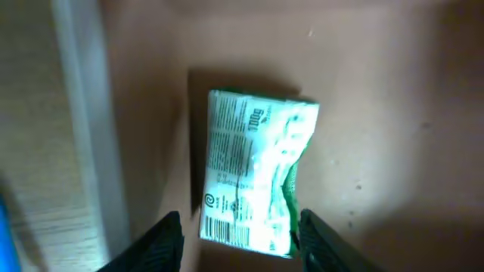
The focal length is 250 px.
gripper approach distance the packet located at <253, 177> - 3.2 centimeters.
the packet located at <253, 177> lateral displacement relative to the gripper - 0.6 centimeters right.
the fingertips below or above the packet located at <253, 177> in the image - Below.
